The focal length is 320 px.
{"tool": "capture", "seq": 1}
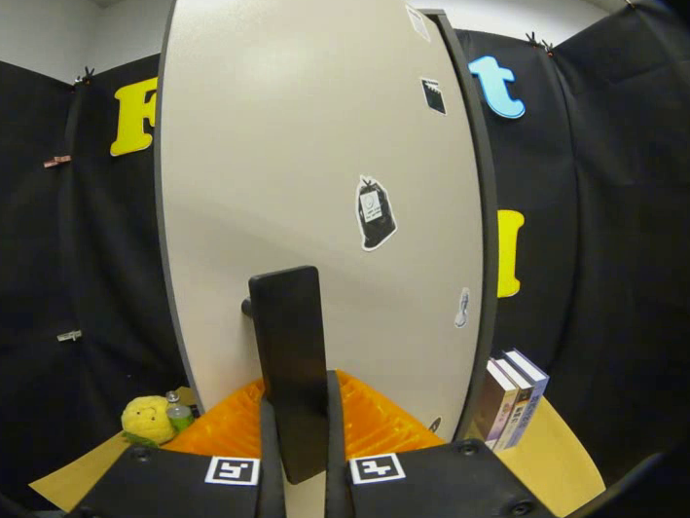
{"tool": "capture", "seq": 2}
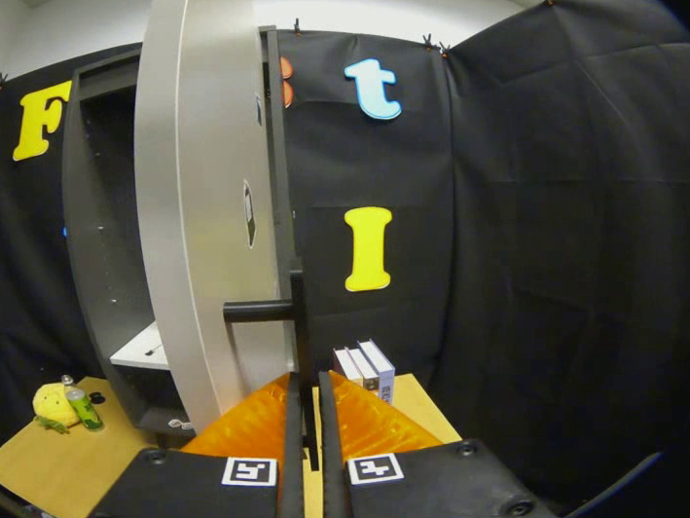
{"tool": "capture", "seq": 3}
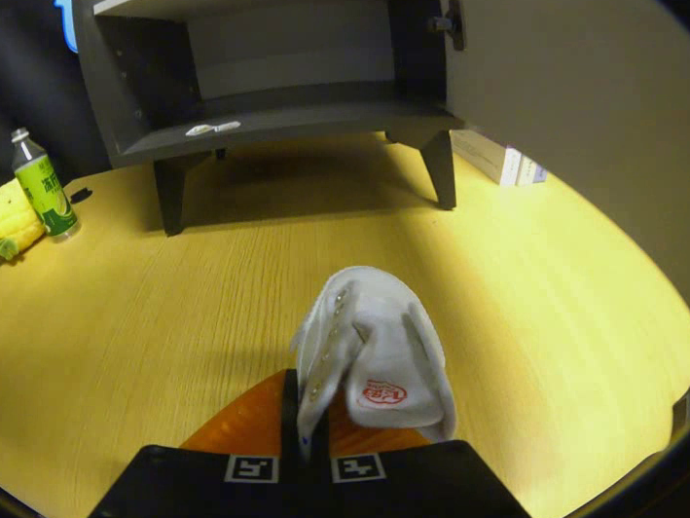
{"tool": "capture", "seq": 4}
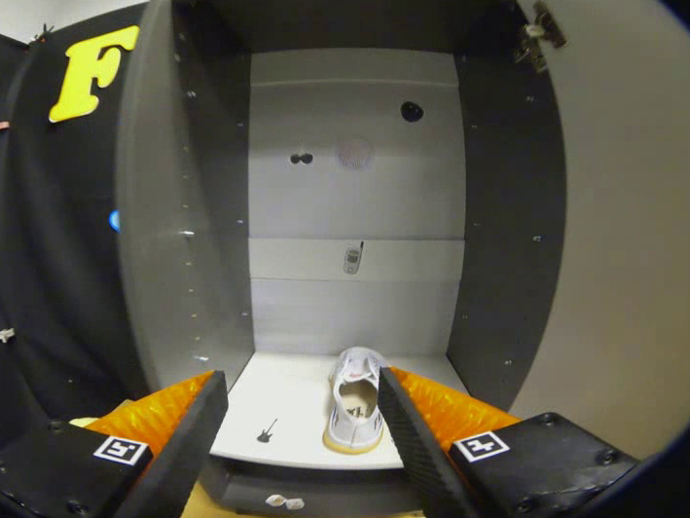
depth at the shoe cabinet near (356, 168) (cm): 46.0
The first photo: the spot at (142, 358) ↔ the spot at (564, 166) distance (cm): 160.1
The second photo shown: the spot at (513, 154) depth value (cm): 84.1
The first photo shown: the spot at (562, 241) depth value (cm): 94.0
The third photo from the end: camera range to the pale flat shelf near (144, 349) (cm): 47.7
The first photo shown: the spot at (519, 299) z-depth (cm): 98.4
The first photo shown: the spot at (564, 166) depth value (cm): 88.7
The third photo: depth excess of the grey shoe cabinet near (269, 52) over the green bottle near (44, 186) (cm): 13.6
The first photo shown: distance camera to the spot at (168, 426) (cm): 54.0
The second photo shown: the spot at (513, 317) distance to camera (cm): 92.7
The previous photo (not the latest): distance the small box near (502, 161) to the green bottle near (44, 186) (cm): 63.5
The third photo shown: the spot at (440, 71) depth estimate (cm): 27.9
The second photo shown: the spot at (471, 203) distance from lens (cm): 105.6
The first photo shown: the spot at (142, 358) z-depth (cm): 82.6
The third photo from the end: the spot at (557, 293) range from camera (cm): 76.2
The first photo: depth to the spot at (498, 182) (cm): 90.7
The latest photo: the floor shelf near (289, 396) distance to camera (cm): 39.7
